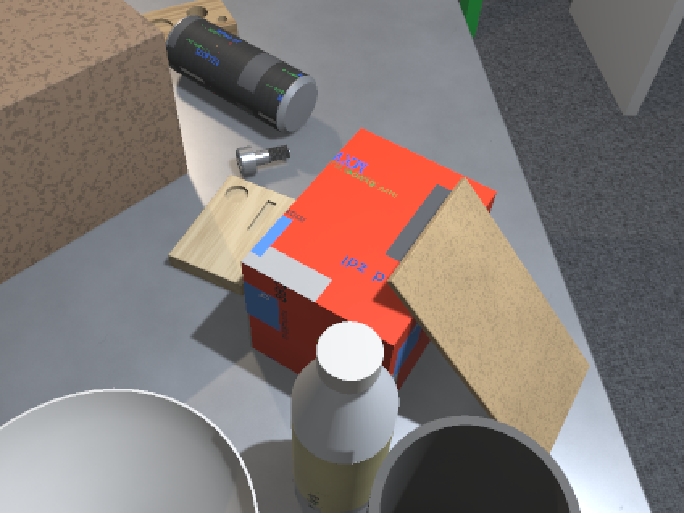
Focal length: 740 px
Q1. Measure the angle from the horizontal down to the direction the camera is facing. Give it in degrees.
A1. About 54 degrees.

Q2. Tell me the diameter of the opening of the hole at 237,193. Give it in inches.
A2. About 0.7 inches.

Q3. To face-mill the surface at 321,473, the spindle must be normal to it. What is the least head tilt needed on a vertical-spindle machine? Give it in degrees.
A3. About 90 degrees.

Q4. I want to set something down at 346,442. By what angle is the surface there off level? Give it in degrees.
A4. About 68 degrees.

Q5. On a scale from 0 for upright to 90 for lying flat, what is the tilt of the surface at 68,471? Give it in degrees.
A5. About 37 degrees.

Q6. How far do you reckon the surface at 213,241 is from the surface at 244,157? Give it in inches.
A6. About 3.2 inches.

